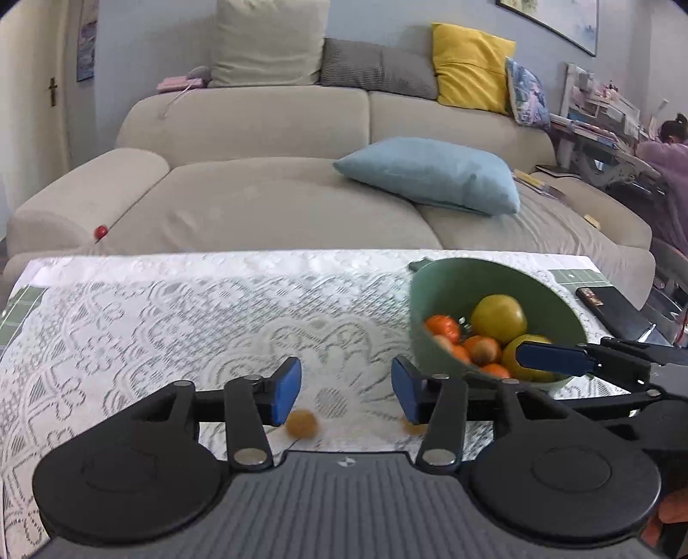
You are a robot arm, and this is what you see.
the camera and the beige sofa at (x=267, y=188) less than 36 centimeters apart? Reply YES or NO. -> NO
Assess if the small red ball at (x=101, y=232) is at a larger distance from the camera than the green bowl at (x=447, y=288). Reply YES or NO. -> YES
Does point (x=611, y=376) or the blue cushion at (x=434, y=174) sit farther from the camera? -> blue cushion at (x=434, y=174)
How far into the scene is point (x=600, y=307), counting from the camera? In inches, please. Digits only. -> 16.9
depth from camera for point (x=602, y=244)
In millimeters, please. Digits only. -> 753
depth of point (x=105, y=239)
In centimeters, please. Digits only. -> 53.0
